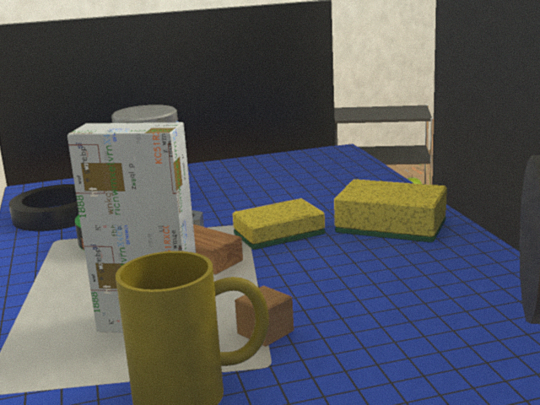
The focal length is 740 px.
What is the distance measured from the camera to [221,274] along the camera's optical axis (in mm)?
721

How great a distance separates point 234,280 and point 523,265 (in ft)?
0.832

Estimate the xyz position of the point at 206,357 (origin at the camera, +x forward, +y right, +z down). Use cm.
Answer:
(49.7, -4.3, 10.4)

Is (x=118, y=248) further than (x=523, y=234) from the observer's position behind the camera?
Yes

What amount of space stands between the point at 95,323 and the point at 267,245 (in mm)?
219

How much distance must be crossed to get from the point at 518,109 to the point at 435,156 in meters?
0.257

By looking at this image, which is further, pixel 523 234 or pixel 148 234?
pixel 148 234

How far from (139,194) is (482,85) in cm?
62.8

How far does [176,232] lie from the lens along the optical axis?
0.581m

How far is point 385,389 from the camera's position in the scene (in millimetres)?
524

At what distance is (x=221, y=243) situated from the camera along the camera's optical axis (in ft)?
2.383

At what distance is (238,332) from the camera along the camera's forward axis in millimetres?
606

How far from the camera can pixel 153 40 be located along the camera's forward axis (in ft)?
3.744

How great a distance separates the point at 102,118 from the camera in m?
1.158

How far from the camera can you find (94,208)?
58.6 cm

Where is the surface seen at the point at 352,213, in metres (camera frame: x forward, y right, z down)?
(0.791, 0.088, 0.011)
